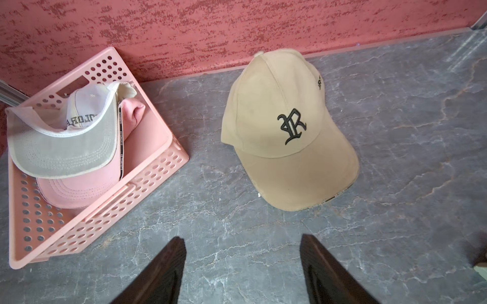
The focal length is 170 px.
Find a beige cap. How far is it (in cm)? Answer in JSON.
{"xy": [296, 154], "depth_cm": 26.2}
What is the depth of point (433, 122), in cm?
27.5
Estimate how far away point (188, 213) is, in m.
0.287
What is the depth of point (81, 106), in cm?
36.7
